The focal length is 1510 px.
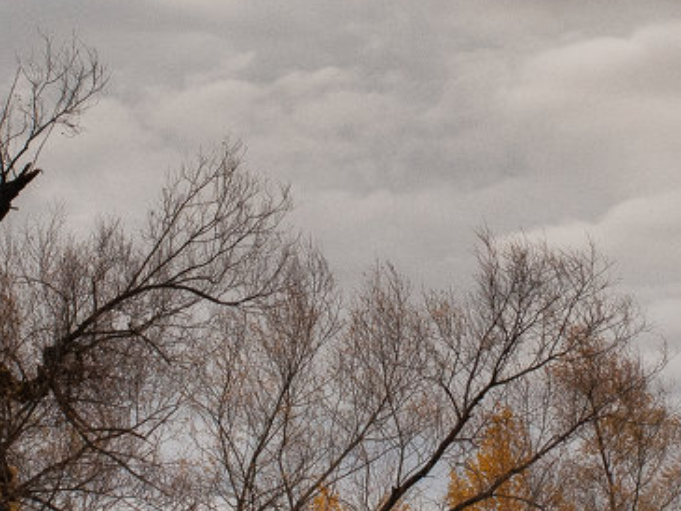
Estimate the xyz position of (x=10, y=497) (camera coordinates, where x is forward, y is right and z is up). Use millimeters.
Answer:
(19989, -4335, -3187)

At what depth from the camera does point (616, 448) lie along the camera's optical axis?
3088cm

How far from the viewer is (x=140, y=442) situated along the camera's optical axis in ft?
67.7

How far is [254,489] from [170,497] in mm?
2009

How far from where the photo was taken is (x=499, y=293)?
21.5 m

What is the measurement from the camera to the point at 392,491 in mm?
21704

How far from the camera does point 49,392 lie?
2061 cm

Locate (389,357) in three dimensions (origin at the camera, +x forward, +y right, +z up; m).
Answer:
(22.04, 0.72, -1.49)

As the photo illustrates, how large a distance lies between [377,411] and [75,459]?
447cm

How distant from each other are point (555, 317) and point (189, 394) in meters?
5.31

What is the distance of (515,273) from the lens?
2140 centimetres

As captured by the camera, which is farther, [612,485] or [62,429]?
[612,485]

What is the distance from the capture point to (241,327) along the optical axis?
22422mm

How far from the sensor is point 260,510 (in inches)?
855

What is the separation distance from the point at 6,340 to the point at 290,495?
4588 mm

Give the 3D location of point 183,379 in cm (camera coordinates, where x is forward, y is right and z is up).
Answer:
(2131, -220, -175)

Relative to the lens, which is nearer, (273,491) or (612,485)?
(273,491)

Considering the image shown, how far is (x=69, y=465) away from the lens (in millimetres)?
20307

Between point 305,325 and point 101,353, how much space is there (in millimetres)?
3273

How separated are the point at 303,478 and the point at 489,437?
114 inches
